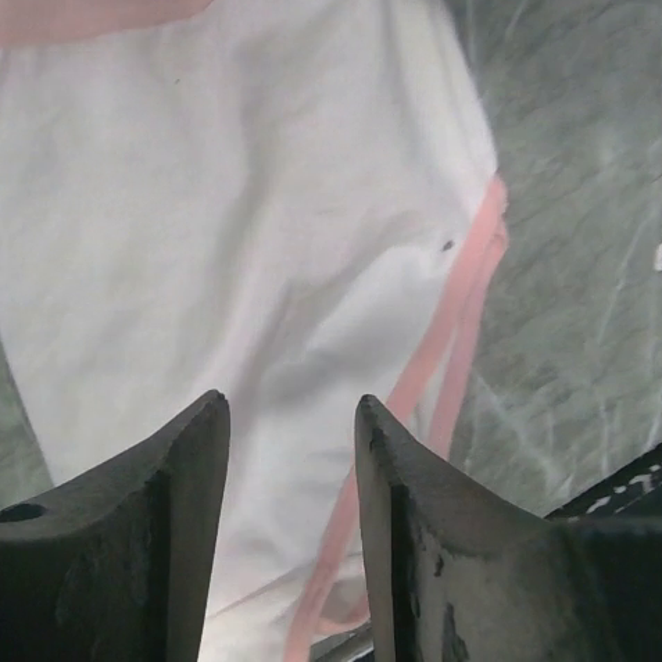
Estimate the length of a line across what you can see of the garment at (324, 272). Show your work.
True size ~ 15.9 cm
Edges: (6, 352), (502, 228)
Size in the image = sqrt((502 - 6)**2 + (352 - 228)**2) = 511 px
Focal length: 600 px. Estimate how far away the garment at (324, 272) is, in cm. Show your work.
Depth = focal length * true size / size in the image = 600 * 15.9 / 511 = 18.7 cm
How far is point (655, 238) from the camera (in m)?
0.222
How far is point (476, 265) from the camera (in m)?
0.202
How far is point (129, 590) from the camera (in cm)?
7.0
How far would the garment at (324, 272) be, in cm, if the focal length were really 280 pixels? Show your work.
Depth = focal length * true size / size in the image = 280 * 15.9 / 511 = 8.7 cm
